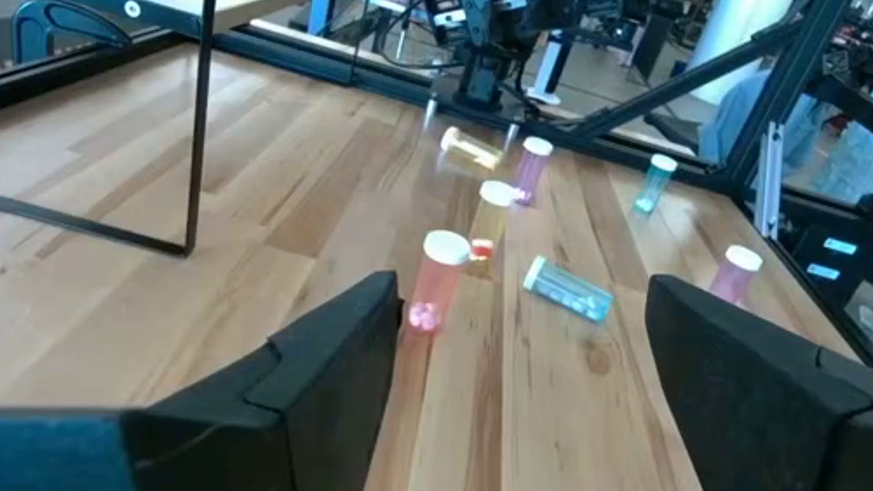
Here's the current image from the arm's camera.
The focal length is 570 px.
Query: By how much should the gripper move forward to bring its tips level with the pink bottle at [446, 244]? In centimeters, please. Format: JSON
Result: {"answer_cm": 20.3}
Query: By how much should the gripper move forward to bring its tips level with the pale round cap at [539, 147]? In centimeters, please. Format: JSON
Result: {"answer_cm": 42.1}
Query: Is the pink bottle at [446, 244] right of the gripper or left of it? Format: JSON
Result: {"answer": "left"}
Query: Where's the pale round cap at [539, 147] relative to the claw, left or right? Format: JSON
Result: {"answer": "right"}
